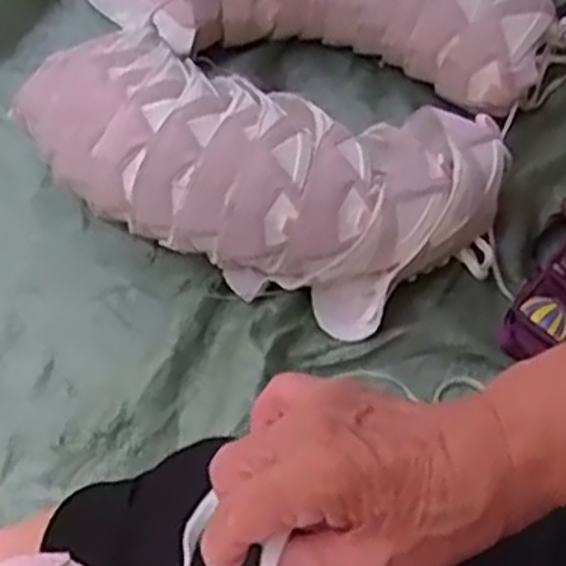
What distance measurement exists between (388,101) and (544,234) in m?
0.215

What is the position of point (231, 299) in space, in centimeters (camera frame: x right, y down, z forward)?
(-4.9, 1.6, 86.0)

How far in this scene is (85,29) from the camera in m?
1.045

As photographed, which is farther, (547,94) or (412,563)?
(547,94)

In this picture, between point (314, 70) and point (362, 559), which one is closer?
point (362, 559)

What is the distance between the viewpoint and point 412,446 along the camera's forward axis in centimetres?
31.0

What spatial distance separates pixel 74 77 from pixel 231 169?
7.55 inches

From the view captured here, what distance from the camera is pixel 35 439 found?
2.708 feet

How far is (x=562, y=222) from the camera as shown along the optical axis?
2.921ft

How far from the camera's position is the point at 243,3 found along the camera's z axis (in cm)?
95.1

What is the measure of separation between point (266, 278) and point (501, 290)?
227 mm

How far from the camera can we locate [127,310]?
870mm

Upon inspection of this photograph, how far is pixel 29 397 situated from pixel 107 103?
276mm

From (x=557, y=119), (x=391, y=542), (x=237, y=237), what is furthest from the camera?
(x=557, y=119)

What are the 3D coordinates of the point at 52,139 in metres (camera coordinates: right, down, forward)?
(-0.212, -0.132, 0.836)

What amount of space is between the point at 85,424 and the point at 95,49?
34.9cm

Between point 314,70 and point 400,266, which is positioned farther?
point 314,70

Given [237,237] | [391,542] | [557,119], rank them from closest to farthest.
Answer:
[391,542]
[237,237]
[557,119]

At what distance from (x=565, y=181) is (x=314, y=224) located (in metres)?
0.325

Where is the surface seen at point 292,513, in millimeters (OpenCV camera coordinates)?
(3, 78, 307)

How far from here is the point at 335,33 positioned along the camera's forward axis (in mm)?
965

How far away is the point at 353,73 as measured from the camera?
983 mm

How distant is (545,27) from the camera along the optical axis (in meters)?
0.874
